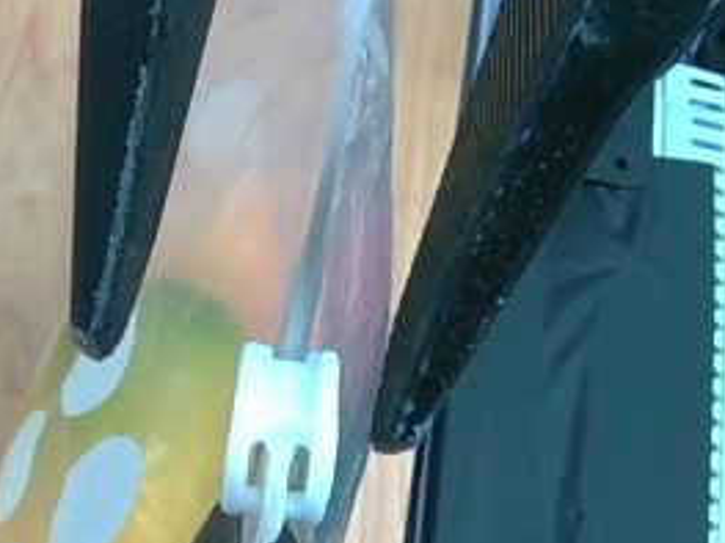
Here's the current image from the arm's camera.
the spot at pixel (436, 436) depth: 0.43 m
the spot at pixel (50, 285) depth: 0.41 m
the spot at pixel (414, 53) depth: 0.50 m
